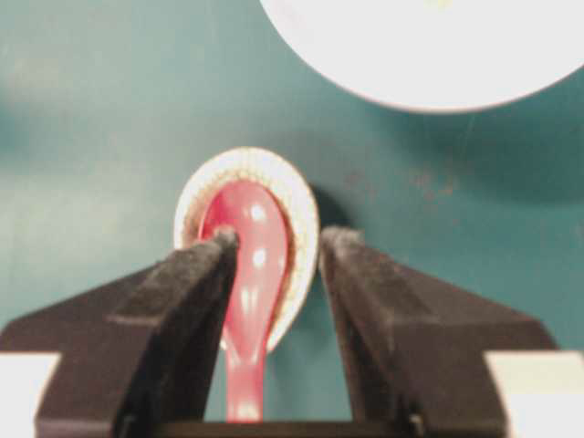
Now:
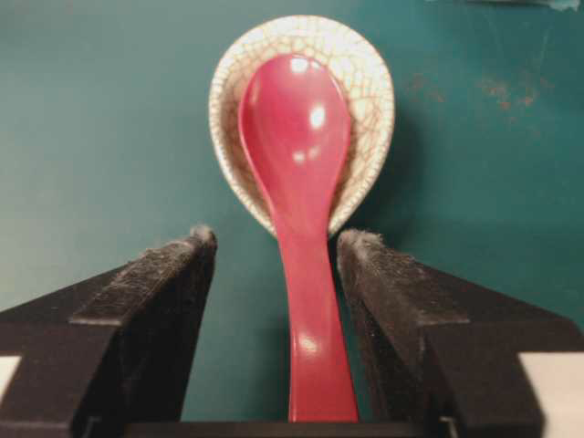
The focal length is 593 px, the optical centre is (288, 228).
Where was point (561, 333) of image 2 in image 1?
on the gripper
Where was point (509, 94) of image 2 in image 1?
[432, 184]
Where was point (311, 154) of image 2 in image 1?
[257, 269]
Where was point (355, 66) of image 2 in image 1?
[289, 192]
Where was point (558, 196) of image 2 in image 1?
[463, 283]
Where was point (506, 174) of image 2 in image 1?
[422, 264]
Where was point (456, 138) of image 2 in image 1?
[383, 230]
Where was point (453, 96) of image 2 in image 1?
[383, 188]
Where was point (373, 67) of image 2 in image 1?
[302, 196]
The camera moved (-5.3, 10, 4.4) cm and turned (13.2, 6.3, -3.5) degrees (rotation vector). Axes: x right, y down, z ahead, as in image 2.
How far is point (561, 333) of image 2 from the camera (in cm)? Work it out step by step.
Match in image 1: it moves with the camera, so can't triangulate
Estimated depth ≈ 8.9 cm
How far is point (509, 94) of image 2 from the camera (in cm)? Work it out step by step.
Match in image 1: (432, 184)
Lens distortion: small
Without the rotation = (432, 184) rotated by (-13.2, -6.3, 3.5) degrees = (364, 328)
Disparity in y = 328 − 94 = 234 px
Pixels from centre = 328 − 228 = 100 px
Depth = (focal length × move down − pixels from centre × move ahead) ÷ disparity = (593 × 10 − 100 × 4.4) ÷ 234 = (5930 − 440) ÷ 234 = 5490 ÷ 234 = 23.5 cm
